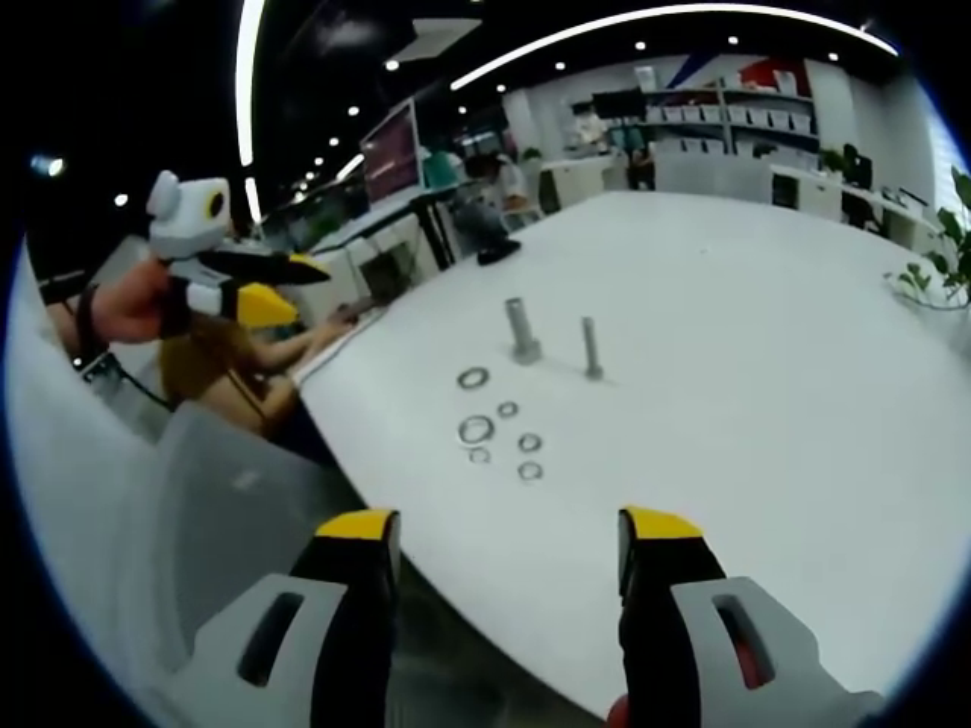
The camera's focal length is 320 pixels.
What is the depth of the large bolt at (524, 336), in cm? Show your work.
True span ≈ 7.0 cm
Edges: (517, 297), (529, 363)
Span in the image = √((529 − 517)² + (363 − 297)²) = 67 px
Distance = focal length × true span ÷ span in the image = 320 × 7.0 ÷ 67 = 33.4 cm
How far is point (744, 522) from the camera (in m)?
0.142
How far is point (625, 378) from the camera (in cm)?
27.9
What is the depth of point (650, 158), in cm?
284.7
